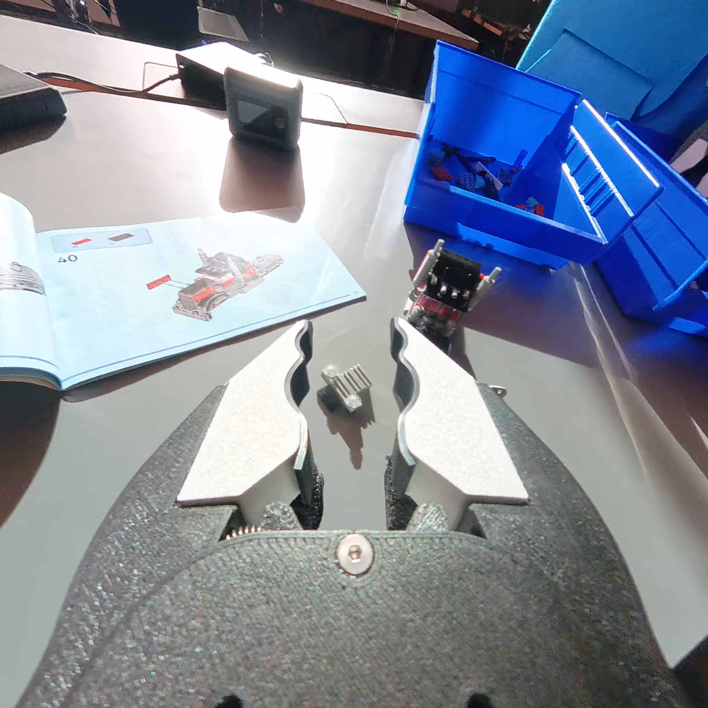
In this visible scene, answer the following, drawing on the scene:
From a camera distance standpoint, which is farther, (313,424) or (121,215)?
(121,215)

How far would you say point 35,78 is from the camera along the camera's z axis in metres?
0.27

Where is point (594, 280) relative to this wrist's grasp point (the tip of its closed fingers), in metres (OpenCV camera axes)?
(0.283, -0.070, 0.197)

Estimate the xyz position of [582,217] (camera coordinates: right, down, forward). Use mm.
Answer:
(250, -149, 325)

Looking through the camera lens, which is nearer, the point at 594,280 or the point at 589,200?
the point at 589,200

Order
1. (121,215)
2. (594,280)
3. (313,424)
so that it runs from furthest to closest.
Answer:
(594,280) > (121,215) > (313,424)

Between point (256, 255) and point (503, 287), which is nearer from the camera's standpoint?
point (256, 255)

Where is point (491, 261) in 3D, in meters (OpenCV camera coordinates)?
(0.148, -0.099, 0.319)

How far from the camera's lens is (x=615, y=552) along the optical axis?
5.4 cm

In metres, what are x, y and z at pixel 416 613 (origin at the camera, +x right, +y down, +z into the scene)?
(0.009, 0.038, 0.044)

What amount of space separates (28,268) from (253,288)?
11.9 cm

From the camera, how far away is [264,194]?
29.0 centimetres

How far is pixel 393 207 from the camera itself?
0.33 meters

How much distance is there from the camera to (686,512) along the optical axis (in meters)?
0.20

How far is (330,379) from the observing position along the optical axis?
18.4cm

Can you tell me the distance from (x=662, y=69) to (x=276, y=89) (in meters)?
0.50

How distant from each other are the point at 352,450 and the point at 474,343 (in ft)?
0.46

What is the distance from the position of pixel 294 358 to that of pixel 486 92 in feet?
1.75

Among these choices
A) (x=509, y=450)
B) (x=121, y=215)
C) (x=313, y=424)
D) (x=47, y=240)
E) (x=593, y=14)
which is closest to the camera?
(x=509, y=450)

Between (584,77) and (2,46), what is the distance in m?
0.75

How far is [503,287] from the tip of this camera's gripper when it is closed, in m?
0.21

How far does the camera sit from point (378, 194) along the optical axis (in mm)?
340

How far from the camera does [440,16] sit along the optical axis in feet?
9.37

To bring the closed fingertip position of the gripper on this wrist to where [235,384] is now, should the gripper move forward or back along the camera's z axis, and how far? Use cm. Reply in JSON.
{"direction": "back", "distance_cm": 5.9}

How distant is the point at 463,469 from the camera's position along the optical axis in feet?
0.22

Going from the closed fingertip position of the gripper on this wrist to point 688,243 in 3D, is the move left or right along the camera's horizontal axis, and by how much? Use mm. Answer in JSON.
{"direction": "right", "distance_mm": 300}

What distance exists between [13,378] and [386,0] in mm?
2650
